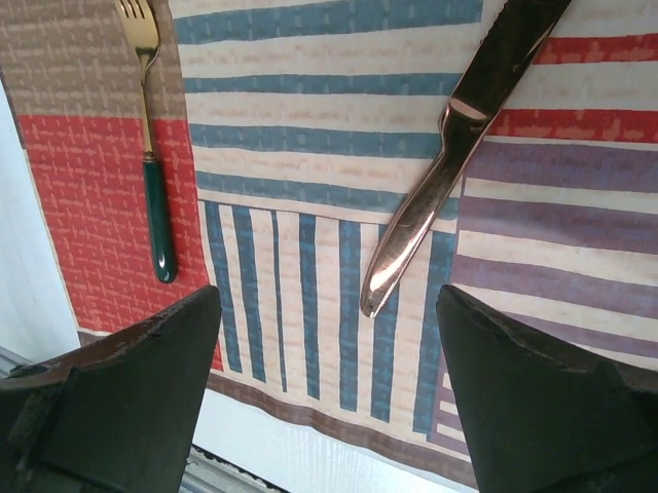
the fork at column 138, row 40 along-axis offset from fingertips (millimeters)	143
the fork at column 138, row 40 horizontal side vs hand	left
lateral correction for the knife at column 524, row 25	right
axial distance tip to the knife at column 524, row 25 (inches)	2.7
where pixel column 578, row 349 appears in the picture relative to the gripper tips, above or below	below
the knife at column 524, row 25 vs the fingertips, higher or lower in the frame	higher
